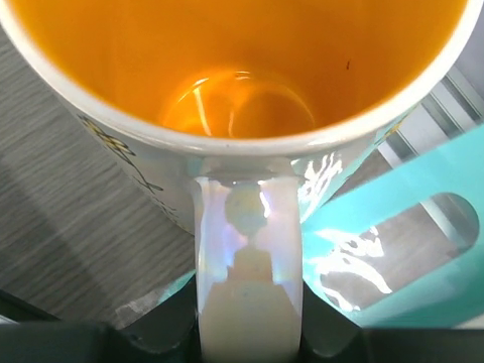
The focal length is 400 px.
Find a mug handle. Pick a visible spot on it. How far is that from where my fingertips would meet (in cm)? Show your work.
Where the fingertips would meet: at (251, 272), depth: about 14.9 cm
Mug handle: at (247, 235), depth: about 7.3 cm
Forward = object depth - fingertip depth = 7.3 - 14.9 = -7.6 cm
Right of the fingertips: about 0.1 cm
Down from the fingertips: about -1.6 cm
Distance = sqrt(forward^2 + right^2 + down^2) = sqrt((-7.6)^2 + 0.1^2 + (-1.6)^2) = 7.8 cm
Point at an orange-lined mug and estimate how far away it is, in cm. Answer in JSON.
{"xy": [240, 99], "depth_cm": 17.1}
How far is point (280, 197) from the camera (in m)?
0.073
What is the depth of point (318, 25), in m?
0.134
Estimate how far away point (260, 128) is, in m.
0.170
